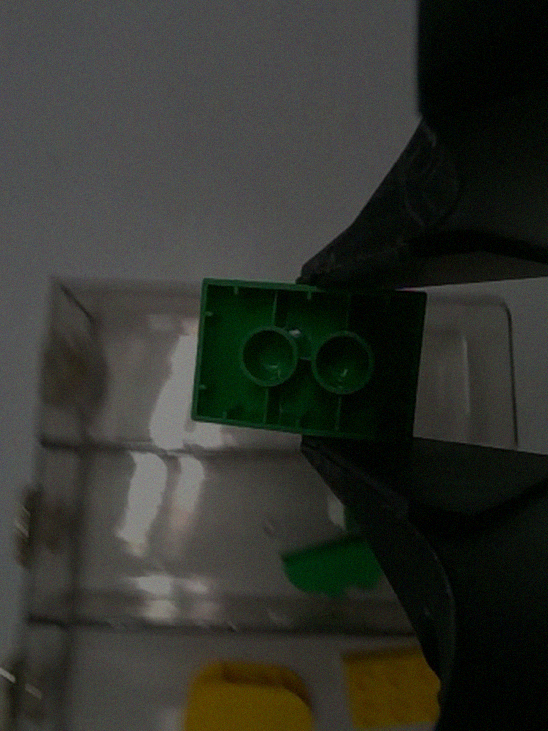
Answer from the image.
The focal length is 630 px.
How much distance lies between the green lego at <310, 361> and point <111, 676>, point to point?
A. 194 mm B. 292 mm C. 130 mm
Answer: B
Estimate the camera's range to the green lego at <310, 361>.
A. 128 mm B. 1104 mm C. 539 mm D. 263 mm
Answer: A
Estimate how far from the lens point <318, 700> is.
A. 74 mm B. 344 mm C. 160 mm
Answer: B
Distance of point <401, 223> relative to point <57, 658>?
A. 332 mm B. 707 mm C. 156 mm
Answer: A
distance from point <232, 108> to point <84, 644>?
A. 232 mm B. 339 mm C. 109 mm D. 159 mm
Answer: B
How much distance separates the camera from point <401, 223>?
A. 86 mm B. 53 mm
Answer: A
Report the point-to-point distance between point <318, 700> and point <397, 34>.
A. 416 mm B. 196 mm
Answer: A
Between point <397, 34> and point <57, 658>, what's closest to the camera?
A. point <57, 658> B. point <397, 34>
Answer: A
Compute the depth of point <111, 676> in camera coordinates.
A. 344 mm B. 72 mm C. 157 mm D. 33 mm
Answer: A
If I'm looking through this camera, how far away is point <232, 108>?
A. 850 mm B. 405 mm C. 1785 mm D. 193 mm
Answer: B
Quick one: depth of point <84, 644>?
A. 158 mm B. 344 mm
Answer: B
